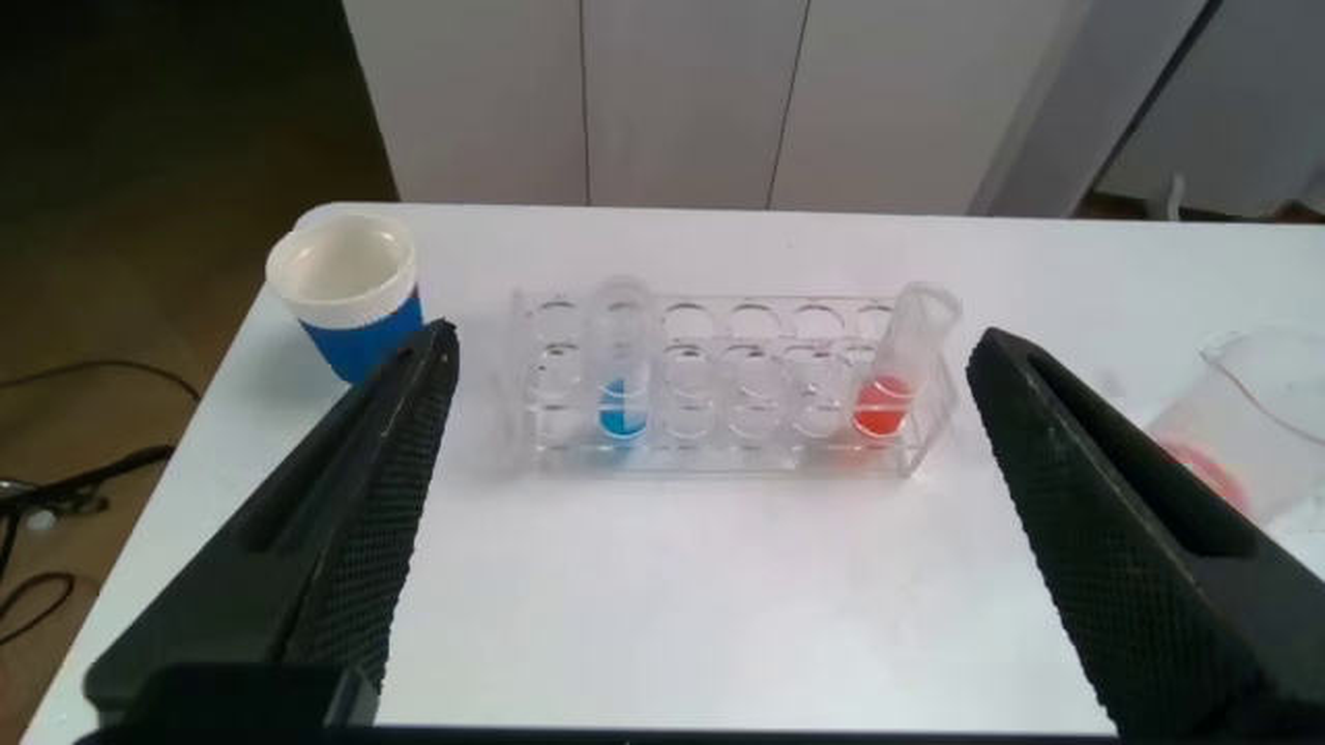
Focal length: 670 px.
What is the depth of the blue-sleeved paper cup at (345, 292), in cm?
35.7
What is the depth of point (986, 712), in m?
0.317
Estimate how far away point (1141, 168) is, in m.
1.619
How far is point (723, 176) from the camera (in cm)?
141.1
